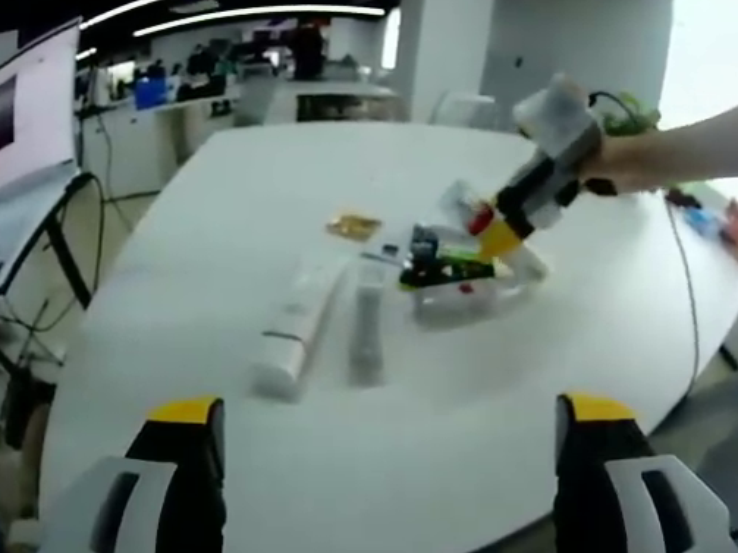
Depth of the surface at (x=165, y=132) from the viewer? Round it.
About 197 centimetres.
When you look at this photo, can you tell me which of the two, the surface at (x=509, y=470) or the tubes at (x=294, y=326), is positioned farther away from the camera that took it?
The tubes at (x=294, y=326).
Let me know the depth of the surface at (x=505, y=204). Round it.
About 33 centimetres.
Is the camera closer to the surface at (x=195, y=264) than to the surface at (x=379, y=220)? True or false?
True.
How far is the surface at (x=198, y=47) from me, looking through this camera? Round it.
About 360 centimetres.
